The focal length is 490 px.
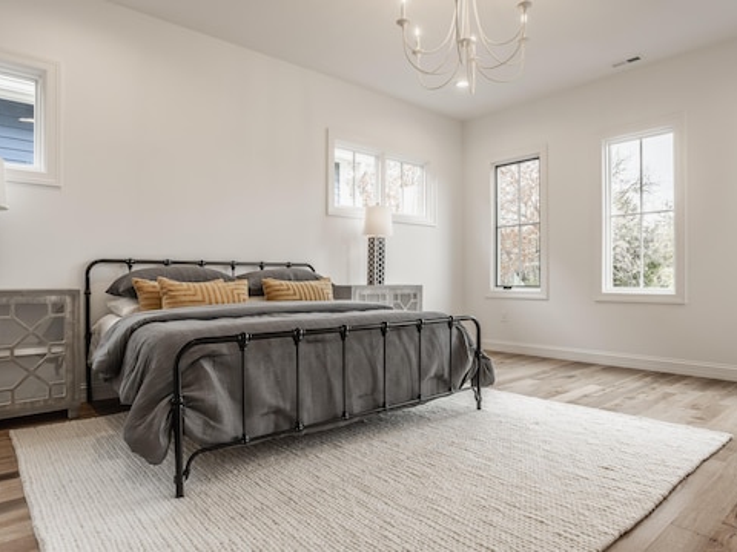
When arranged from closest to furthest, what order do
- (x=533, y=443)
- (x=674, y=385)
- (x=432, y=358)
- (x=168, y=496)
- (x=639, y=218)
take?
(x=168, y=496) < (x=533, y=443) < (x=432, y=358) < (x=674, y=385) < (x=639, y=218)

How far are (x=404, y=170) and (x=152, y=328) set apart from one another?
12.5 feet

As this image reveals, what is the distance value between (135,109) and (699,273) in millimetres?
4656

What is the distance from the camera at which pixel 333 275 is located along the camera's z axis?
4781 millimetres

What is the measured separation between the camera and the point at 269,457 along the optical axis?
223cm

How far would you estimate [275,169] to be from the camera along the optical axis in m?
4.39

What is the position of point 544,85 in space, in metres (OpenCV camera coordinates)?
(1.77, -1.92, 4.79)

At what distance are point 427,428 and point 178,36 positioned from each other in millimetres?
3447

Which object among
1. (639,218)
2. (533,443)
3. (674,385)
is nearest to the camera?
(533,443)

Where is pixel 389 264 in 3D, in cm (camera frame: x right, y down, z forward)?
(23, -12, 522)

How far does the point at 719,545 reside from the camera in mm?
1445

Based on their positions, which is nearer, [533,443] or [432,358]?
[533,443]

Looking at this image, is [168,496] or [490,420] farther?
[490,420]

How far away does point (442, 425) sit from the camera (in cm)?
267

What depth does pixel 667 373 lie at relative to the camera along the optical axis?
13.5 ft

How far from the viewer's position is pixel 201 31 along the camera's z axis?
396 centimetres

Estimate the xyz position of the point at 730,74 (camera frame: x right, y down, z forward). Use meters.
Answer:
(2.95, -1.65, 3.78)

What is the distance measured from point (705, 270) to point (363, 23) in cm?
344

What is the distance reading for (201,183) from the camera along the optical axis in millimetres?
3970

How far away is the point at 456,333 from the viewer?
2947 mm

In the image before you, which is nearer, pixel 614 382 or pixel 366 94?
pixel 614 382

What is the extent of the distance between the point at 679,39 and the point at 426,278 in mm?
3225

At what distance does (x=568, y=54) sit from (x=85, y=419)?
4511 millimetres
